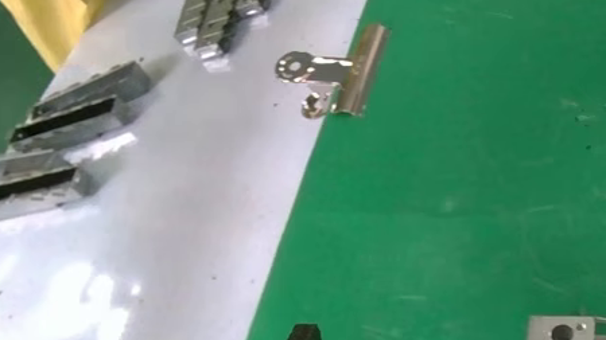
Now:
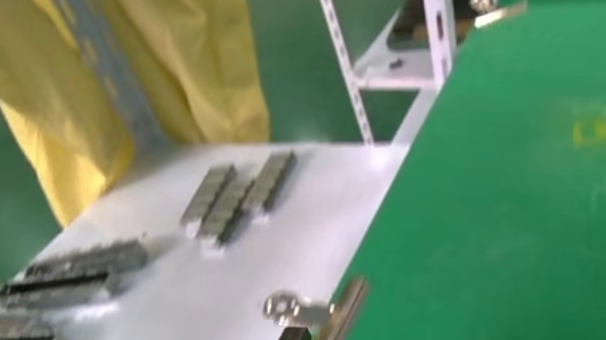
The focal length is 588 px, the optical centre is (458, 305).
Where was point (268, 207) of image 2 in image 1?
[265, 5]
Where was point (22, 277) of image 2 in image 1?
[30, 121]
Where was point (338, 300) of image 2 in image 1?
[356, 53]
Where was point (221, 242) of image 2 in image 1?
[223, 51]
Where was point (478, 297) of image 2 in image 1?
[512, 21]
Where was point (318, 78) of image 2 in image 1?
out of view
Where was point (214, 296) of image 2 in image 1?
[227, 106]
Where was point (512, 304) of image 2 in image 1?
[552, 21]
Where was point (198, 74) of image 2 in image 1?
out of view
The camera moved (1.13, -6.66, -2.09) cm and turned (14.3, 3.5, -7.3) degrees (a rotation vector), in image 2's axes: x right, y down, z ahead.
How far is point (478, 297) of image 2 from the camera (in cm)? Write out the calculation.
Same point in image 1: (512, 21)
Lens distortion: small
Without the rotation = (512, 21) rotated by (-14.3, -3.5, 7.3) degrees = (497, 192)
Shift in y = 192 - 297 = -105 px
Pixels from centre = 192 - 305 = -113 px
Depth = (focal length * move down - pixels from centre * move ahead) / shift = (588 * (-6.66) - (-113) * (-2.09)) / (-105) = (-3916.08 - 236.17) / (-105) = -4152.25 / (-105) = 39.5 cm
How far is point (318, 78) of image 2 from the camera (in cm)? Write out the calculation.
Same point in image 1: out of view, so can't triangulate
Depth ~ 226.4 cm
